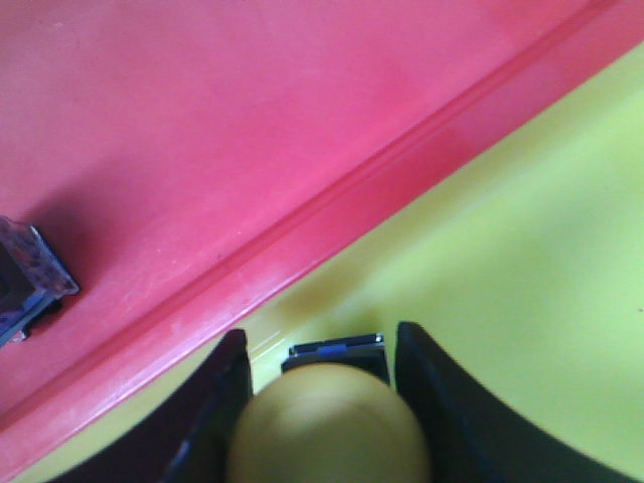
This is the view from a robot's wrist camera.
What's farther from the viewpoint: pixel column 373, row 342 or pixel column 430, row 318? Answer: pixel column 430, row 318
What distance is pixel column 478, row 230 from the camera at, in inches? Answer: approx. 6.8 inches
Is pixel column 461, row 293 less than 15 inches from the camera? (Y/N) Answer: Y
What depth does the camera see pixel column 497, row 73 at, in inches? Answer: approx. 6.9 inches
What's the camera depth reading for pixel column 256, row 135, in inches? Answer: approx. 7.3 inches
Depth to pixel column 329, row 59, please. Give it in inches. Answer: approx. 7.3 inches
